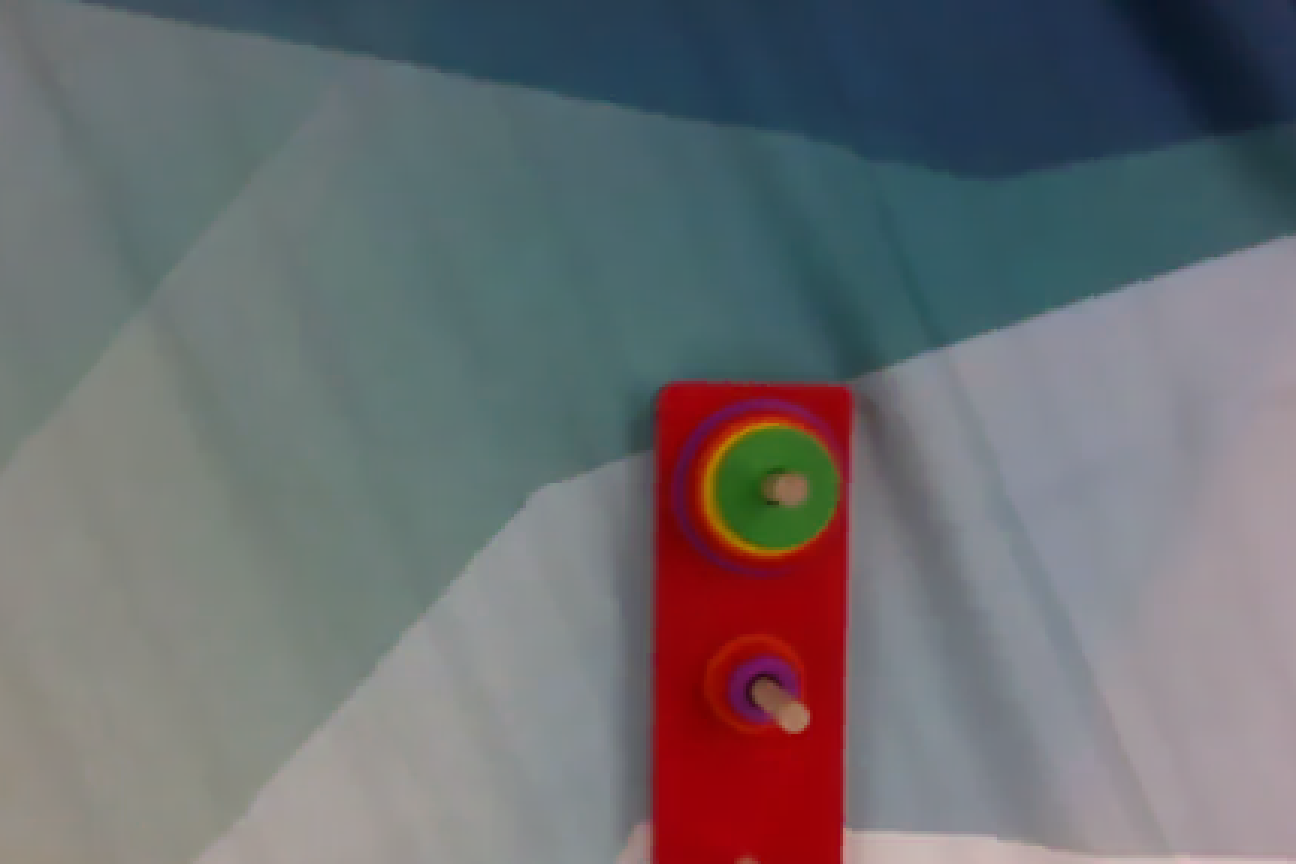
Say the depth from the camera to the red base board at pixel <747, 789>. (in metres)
0.416
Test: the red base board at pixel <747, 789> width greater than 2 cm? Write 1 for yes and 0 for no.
1
